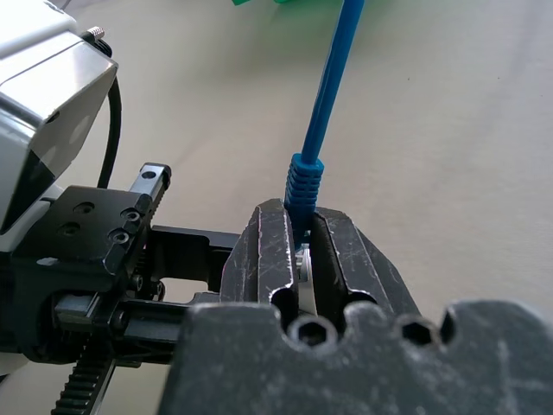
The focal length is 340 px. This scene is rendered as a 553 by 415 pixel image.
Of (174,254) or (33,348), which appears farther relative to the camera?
(174,254)

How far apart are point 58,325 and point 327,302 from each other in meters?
0.08

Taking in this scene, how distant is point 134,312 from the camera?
0.320 ft

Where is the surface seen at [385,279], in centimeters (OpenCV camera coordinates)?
(2.2, 1.4, 6.6)

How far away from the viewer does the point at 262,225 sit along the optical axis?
0.08 meters

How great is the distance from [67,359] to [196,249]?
5.1 centimetres

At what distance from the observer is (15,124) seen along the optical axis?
0.201 feet

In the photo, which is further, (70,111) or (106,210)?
(106,210)

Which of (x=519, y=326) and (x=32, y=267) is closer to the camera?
(x=519, y=326)

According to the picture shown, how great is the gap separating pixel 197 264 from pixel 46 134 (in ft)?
0.24

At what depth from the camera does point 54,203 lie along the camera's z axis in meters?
0.10

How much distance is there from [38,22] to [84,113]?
0.02 m

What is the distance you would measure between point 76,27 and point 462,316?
10.0 cm

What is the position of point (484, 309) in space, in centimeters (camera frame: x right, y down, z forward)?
(2.9, 1.4, 4.7)

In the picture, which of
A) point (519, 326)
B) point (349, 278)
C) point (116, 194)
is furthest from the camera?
point (116, 194)

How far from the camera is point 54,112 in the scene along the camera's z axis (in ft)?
0.21

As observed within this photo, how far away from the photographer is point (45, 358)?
0.317 feet

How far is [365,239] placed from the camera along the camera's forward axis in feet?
0.25

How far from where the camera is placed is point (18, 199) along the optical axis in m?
0.07

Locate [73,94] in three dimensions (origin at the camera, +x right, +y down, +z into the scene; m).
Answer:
(-0.041, -0.023, 0.070)

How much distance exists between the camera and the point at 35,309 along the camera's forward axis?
0.09 meters

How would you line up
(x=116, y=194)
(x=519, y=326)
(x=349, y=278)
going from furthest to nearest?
(x=116, y=194)
(x=349, y=278)
(x=519, y=326)
